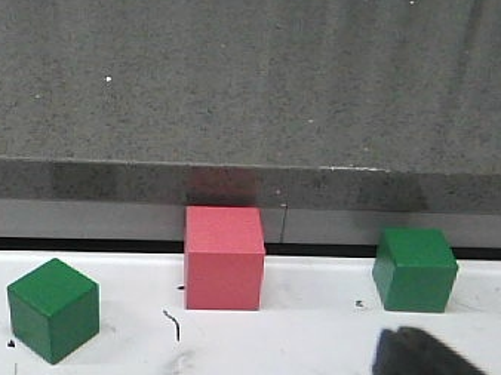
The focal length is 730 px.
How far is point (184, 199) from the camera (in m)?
0.608
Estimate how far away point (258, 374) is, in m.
0.528
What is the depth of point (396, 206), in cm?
61.0
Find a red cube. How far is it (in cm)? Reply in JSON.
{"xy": [223, 236], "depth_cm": 56.3}
